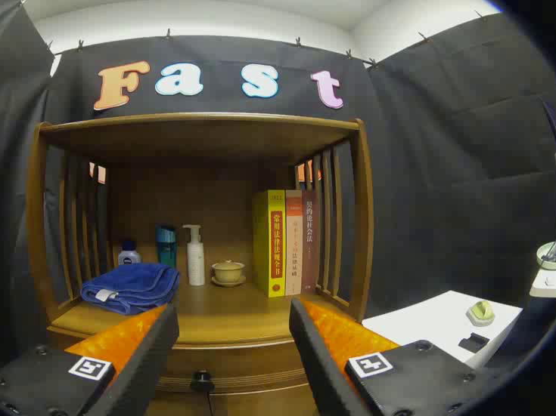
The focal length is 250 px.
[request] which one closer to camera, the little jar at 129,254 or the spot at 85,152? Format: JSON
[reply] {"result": "spot at 85,152"}
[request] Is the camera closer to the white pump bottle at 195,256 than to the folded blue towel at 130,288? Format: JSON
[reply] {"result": false}
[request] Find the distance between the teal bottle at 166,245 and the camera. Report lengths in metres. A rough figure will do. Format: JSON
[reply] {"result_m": 0.58}
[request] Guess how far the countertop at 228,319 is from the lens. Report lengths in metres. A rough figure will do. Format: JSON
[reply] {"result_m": 0.42}
